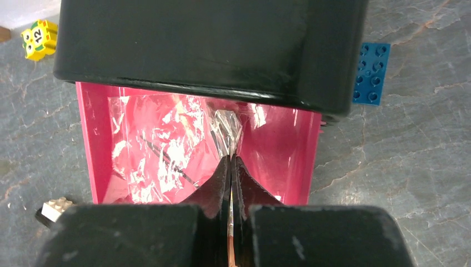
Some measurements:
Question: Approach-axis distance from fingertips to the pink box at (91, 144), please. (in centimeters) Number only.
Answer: 3.3

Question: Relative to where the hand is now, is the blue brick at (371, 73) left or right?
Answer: right

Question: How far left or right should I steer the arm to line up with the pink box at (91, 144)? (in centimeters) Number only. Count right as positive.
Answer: -11.3

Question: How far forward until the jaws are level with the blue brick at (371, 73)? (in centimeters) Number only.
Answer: 12.4

